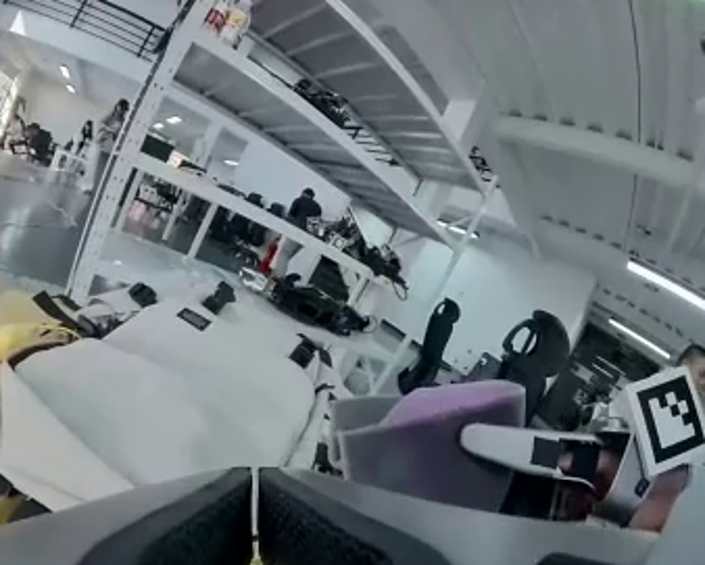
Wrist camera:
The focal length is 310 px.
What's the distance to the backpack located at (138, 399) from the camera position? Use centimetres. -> 21.1 cm
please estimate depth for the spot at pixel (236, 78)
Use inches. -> 38.9 in
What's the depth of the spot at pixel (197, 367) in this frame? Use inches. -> 12.4 in
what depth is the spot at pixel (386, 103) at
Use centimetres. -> 164.6 cm
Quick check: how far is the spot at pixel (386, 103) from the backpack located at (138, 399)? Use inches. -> 71.7 in
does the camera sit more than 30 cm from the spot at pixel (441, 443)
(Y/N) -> N
